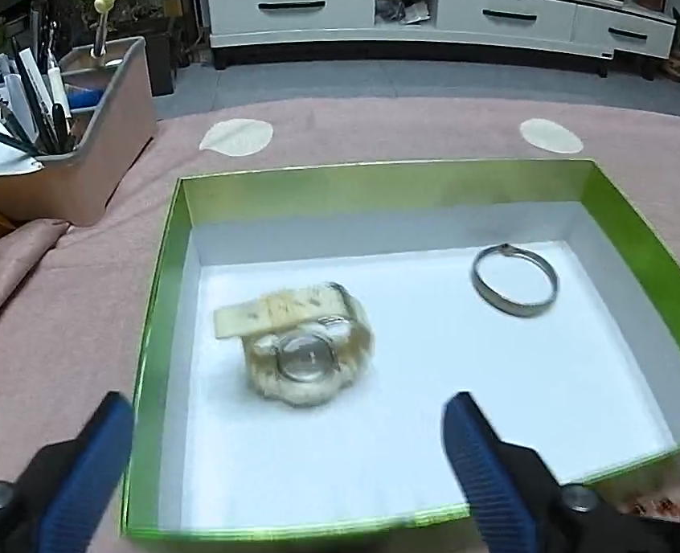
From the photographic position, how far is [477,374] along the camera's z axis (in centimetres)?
26.9

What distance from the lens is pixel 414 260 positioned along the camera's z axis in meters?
0.332

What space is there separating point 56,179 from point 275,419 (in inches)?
9.50

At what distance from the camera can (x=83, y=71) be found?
0.373 m

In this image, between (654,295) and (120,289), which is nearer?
(654,295)

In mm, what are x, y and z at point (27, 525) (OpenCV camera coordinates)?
(-50, 41, 61)

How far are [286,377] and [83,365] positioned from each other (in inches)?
4.95

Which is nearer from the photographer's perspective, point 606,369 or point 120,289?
point 606,369

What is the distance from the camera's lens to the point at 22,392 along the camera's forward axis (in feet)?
0.801

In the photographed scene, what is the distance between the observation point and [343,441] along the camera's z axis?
0.239 m

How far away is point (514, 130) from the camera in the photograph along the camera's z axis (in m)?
0.481

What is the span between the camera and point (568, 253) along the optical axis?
341 millimetres

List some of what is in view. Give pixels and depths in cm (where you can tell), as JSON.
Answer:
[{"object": "cream watch", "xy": [303, 349], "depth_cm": 25.8}, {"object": "silver bangle", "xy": [516, 280]}, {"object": "beige pen holder", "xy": [62, 160], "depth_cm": 31.1}, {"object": "green box", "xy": [158, 337], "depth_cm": 20.5}]

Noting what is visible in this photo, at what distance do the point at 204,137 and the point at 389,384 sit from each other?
0.310 m

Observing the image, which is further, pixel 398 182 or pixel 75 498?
pixel 398 182

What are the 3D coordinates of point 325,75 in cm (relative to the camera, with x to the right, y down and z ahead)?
(-3.9, -71.5, 166.6)

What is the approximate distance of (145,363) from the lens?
18.3cm

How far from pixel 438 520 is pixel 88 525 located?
10.6 cm
